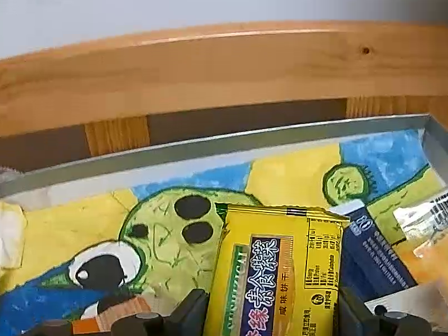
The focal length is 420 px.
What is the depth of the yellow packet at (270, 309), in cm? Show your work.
Real size ≈ 4.3 cm
Opposite edges: (208, 306), (334, 314)
Size in pixels = √((334 - 208)² + (314 - 306)²) = 126 px
Depth = focal length · real size / size in pixels = 420 · 4.3 / 126 = 14.3 cm
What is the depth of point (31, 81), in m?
0.236
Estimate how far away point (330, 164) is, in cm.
29.6
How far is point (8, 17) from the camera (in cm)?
26.1
